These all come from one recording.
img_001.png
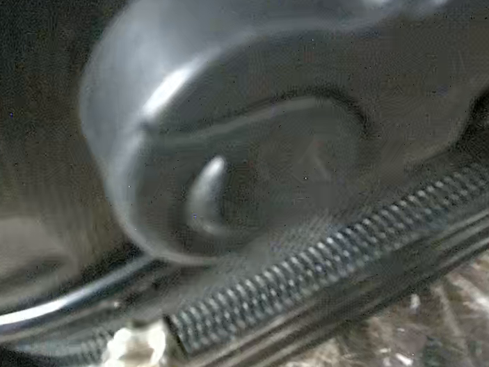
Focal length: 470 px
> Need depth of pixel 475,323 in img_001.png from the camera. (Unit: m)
0.178 m
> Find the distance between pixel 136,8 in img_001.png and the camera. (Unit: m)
0.047 m
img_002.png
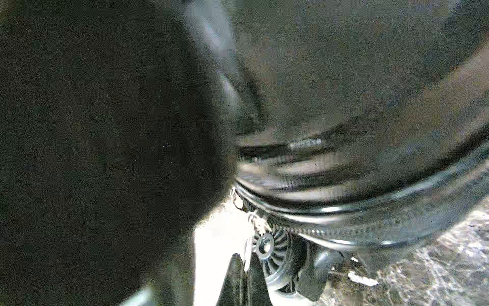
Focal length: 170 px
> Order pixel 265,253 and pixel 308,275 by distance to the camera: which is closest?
pixel 308,275
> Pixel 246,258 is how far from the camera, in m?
0.183 m
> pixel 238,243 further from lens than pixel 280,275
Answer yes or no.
yes
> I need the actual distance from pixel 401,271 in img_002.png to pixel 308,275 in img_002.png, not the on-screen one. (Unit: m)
0.064 m
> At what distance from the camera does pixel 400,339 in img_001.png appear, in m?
0.181 m
